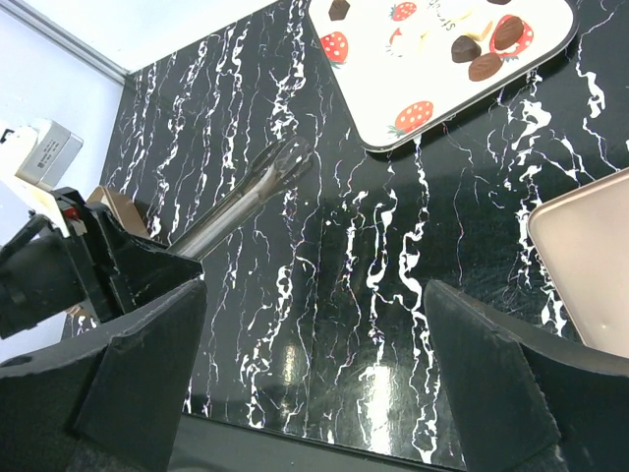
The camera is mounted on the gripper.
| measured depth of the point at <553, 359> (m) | 0.073 |
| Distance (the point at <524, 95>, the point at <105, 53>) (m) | 0.928 |
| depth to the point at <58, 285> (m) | 0.268 |
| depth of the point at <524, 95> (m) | 0.413 |
